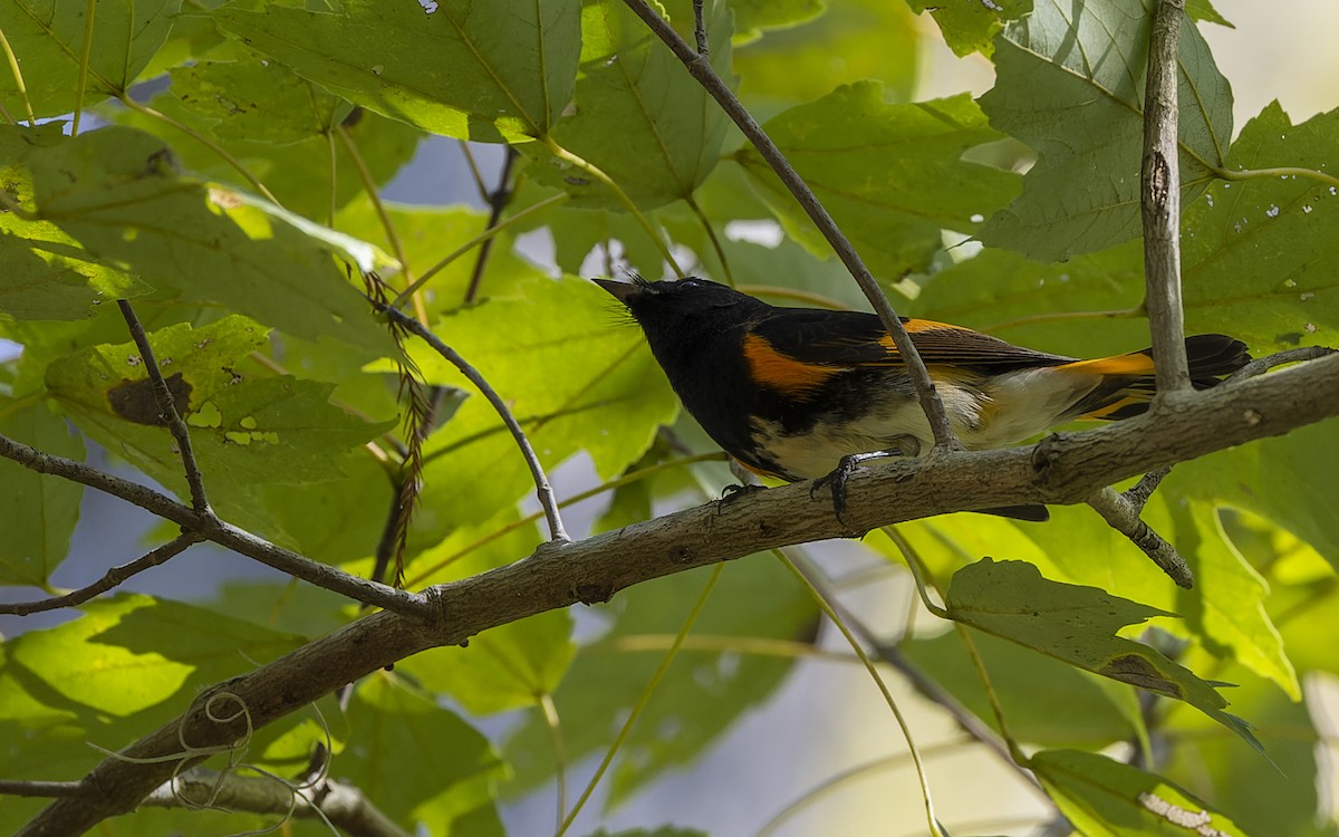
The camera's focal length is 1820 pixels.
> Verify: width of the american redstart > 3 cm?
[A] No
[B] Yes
[B] Yes
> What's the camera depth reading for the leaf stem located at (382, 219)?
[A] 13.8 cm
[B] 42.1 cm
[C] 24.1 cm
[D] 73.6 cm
[B] 42.1 cm
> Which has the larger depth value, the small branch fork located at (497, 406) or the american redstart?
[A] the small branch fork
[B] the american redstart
[B] the american redstart
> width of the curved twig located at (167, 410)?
0.3 cm
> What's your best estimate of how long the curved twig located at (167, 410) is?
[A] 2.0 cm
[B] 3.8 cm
[B] 3.8 cm
